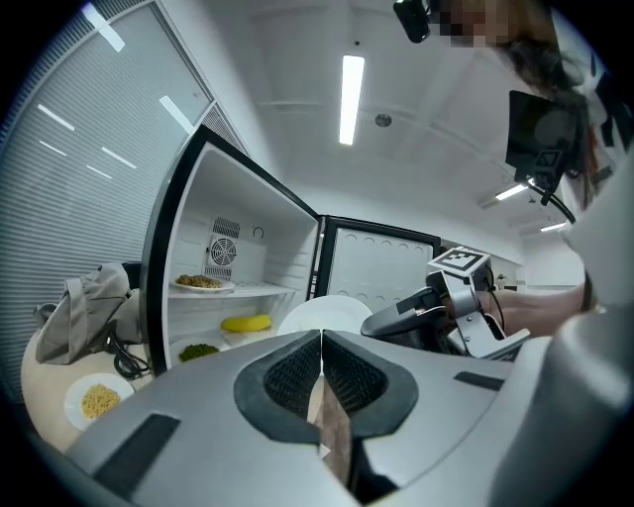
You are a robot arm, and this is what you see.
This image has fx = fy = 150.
For pixel (291,185) and pixel (329,136), which is farther from the camera? Answer in a sentence. -> I'd go with pixel (291,185).
How far into the scene is pixel (365,131), counting from the camera? Answer in a sentence. -> It's 2.00 m away.
What distance is pixel (284,300) from the camera at? Tell me briefly. -> About 0.49 m.
how far apart pixel (405,152) and pixel (291,185)
Tell me briefly. -> Straight line: 2.29 m.
